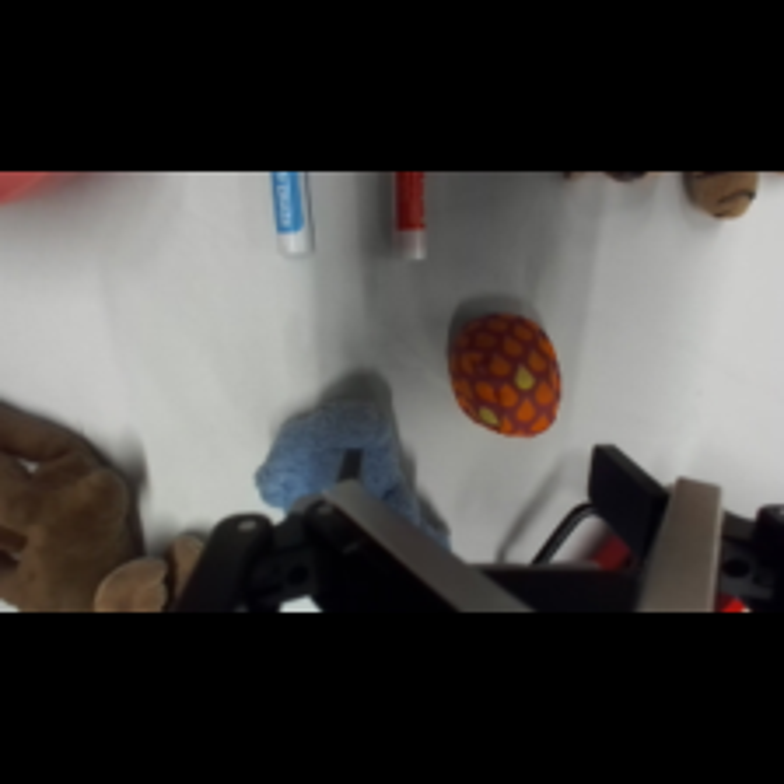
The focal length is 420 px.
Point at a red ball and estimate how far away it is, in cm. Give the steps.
Pixel: (505, 372)
Edge pixels: (504, 313), (504, 435)
Span in pixels = 435 - 313 = 122 px
Physical span: about 6.6 cm
Distance = focal length * physical span / span in pixels = 420 * 6.6 / 122 = 22.7 cm
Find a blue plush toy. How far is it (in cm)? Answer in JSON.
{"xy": [330, 435], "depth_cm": 23.5}
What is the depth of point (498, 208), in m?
0.23
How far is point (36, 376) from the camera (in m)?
0.26
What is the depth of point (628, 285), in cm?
25.1
